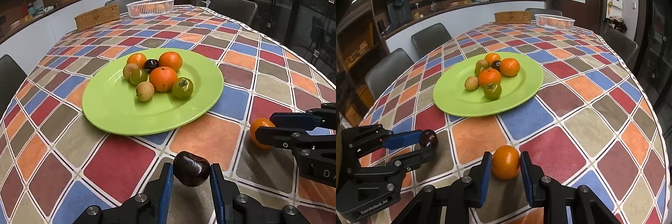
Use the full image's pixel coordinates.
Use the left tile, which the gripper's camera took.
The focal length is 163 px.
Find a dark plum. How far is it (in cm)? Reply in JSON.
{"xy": [191, 168], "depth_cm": 11.5}
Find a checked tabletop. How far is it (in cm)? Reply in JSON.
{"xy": [119, 166], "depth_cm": 15.9}
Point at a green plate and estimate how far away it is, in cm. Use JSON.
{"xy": [129, 116], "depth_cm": 19.2}
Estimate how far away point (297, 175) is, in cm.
15.2
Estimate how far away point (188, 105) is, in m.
0.200
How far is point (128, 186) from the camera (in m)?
0.145
